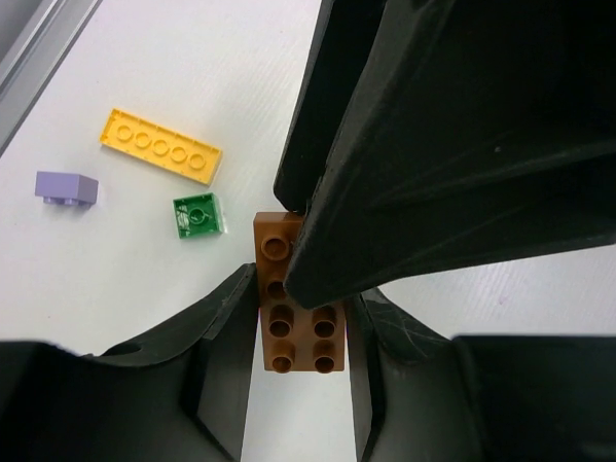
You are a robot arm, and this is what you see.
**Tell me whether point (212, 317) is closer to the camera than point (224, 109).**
Yes.

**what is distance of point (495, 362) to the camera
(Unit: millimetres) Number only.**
32

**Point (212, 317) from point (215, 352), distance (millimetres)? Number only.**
12

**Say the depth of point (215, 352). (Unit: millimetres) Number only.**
85

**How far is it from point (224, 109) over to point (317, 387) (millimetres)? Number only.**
248

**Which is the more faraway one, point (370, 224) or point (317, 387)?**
point (317, 387)

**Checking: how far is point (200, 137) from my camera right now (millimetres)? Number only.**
343

